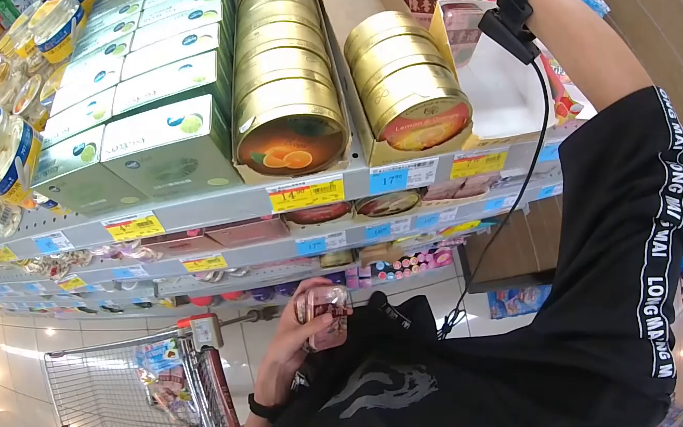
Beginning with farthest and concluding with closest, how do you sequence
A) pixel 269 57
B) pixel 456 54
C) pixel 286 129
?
pixel 456 54 > pixel 269 57 > pixel 286 129

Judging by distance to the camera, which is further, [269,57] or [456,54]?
[456,54]

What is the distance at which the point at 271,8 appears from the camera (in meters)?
0.29

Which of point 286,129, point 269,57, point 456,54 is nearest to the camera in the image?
point 286,129

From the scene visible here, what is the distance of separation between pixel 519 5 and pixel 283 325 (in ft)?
1.59

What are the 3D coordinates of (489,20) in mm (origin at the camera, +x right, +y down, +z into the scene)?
(152, -194, 255)

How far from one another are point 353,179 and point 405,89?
0.12m

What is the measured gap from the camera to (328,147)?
0.29 meters

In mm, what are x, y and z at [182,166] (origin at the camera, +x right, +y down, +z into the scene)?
(-137, -39, 248)

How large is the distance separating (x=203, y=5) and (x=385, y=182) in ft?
0.94

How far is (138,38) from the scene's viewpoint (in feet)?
0.81

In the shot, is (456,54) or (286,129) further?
(456,54)

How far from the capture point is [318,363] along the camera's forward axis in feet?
1.81

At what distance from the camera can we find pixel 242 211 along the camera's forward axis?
34.9 centimetres

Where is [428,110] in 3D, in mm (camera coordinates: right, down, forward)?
(73, -85, 250)

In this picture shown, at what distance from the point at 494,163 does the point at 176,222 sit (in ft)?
1.28

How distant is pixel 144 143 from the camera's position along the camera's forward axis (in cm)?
20.7

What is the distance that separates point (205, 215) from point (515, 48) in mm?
384

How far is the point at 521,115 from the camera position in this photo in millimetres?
345

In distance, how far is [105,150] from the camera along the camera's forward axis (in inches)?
8.13

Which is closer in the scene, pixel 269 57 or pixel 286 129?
pixel 286 129

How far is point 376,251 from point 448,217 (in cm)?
46.5

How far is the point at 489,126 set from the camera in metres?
0.33
